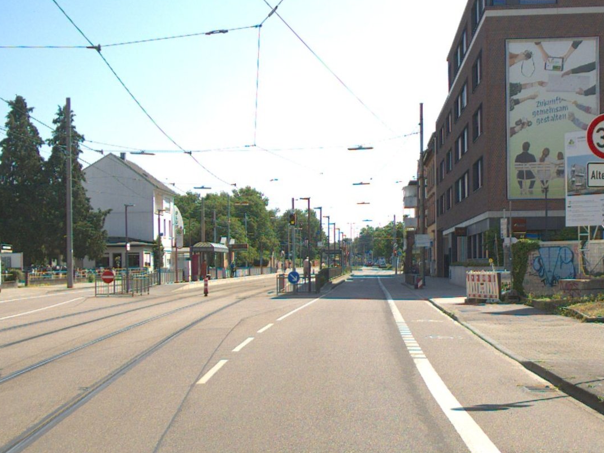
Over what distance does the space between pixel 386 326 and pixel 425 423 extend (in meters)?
13.9

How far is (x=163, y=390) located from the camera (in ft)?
37.6

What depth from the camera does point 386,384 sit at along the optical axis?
39.5 ft

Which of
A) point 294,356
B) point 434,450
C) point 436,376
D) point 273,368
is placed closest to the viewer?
point 434,450

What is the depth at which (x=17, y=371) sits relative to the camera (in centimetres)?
1394

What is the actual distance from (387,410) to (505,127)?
4179 cm

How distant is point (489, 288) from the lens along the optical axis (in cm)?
3274

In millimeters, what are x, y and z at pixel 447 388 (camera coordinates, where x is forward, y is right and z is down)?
(11548, 1868, 1982)

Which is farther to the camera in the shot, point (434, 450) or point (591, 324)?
point (591, 324)

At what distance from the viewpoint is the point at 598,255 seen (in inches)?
1204

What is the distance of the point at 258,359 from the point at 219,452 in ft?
25.1

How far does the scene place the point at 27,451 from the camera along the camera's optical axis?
7.71 m

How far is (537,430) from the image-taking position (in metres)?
8.55

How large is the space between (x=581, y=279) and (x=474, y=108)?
1079 inches

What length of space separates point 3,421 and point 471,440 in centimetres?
465

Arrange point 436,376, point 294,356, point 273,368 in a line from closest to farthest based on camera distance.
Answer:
1. point 436,376
2. point 273,368
3. point 294,356

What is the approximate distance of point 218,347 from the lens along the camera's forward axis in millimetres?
17233

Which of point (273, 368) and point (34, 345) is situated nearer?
point (273, 368)

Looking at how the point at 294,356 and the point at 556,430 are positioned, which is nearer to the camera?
the point at 556,430

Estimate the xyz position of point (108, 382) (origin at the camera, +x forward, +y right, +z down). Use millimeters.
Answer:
(12711, -2650, 2043)

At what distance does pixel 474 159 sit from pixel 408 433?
47.9 m

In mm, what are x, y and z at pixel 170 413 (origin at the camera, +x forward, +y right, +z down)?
(9704, -1388, 1881)

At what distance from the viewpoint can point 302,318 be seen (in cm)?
2583
